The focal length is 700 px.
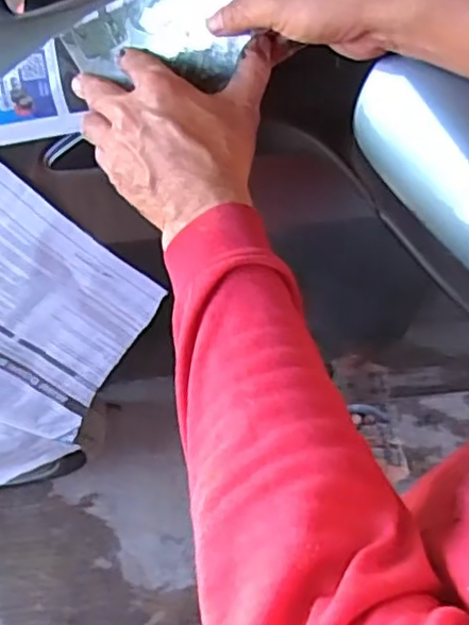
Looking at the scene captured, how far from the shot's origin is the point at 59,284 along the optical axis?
2.072 ft

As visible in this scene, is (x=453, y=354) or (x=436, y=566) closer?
(x=436, y=566)

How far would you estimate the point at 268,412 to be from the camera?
1.162 ft

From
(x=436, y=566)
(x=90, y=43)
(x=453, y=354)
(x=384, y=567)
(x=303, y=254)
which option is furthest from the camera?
(x=453, y=354)

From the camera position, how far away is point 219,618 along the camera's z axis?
1.001 feet

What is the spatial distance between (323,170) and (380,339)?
37.4 cm

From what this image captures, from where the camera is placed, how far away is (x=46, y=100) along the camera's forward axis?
0.525m

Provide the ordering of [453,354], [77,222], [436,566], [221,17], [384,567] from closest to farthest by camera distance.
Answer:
[384,567] < [436,566] < [221,17] < [77,222] < [453,354]

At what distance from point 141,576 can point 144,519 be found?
95 millimetres

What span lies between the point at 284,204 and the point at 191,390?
27.7 centimetres

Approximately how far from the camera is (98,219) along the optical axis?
0.604 meters

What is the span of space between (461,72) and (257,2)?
12.8 cm

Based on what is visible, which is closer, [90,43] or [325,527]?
[325,527]

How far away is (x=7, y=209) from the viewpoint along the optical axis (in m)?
0.582

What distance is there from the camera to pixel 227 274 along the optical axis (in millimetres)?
388

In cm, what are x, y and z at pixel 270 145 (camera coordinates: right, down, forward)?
(2.9, -13.6, 56.4)

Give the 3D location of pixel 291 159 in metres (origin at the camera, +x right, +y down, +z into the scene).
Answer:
(0.047, -0.126, 0.579)

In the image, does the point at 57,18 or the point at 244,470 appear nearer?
the point at 244,470

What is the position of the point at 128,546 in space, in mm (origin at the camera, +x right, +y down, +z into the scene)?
(-194, 419, 1313)

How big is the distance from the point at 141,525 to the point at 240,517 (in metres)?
1.058

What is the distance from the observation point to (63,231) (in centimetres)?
59.7

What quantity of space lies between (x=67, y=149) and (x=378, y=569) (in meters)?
0.393

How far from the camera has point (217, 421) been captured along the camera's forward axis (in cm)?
36.3
